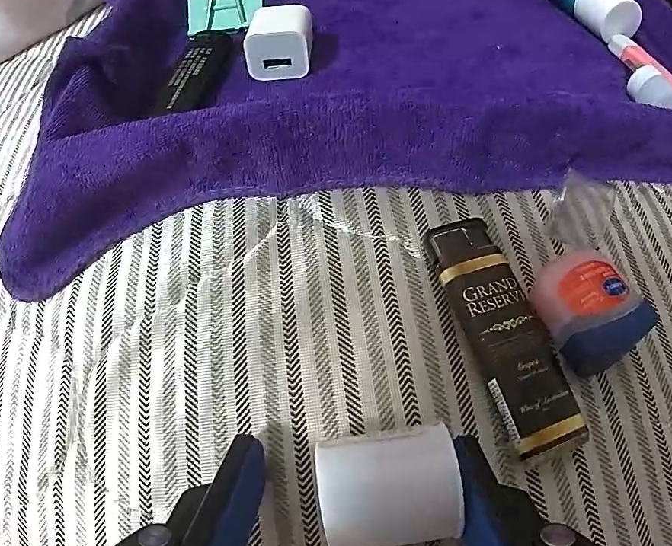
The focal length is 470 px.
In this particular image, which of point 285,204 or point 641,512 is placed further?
point 285,204

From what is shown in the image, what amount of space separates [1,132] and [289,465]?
0.249m

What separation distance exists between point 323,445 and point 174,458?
0.163 ft

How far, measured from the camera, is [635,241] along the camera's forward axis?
0.510ft

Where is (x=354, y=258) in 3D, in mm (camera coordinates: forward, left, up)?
(154, -6, 5)

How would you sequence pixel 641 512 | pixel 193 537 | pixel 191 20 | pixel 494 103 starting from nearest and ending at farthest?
pixel 193 537
pixel 641 512
pixel 494 103
pixel 191 20

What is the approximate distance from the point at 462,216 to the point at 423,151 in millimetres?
27

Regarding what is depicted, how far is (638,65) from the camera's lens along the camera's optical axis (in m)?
0.204

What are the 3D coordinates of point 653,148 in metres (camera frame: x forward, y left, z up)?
(0.153, -0.126, 0.054)

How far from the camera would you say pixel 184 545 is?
7.1 centimetres

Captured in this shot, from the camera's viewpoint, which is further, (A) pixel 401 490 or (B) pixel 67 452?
(B) pixel 67 452

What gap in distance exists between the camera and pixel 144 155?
0.463 feet

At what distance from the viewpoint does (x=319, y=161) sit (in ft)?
0.510

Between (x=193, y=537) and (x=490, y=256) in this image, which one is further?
(x=490, y=256)

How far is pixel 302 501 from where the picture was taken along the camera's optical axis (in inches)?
4.49

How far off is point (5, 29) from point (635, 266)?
39.6cm

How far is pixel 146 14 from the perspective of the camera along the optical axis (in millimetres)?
216

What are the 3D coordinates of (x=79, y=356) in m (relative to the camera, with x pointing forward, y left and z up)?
(0.140, 0.087, -0.026)

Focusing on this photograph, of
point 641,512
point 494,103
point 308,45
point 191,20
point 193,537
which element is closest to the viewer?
point 193,537

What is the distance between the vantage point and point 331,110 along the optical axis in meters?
0.141

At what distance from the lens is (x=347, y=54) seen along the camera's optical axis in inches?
8.29

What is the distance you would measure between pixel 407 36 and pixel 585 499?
8.68 inches
